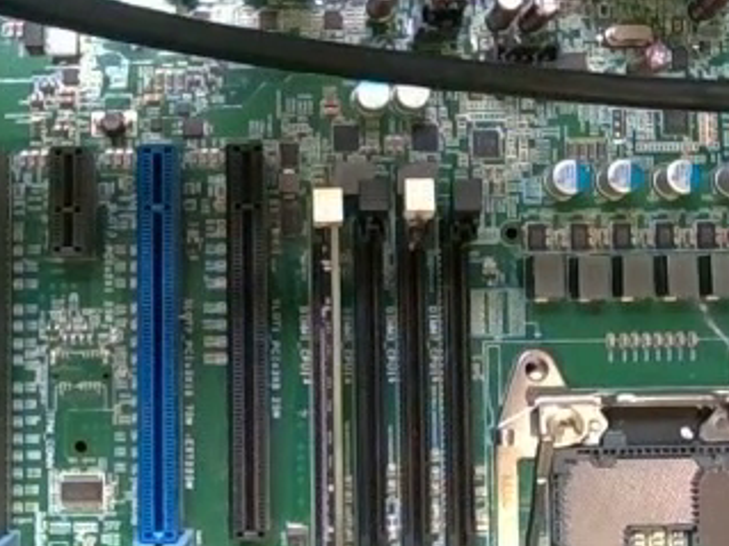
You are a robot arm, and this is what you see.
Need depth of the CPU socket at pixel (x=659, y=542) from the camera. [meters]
0.216 m
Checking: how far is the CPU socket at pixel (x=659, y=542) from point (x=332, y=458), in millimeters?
79 mm
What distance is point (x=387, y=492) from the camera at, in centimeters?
21.1 cm
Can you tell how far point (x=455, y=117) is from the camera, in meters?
0.219 m
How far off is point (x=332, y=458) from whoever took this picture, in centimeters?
21.0 cm
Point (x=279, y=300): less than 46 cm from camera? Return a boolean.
True
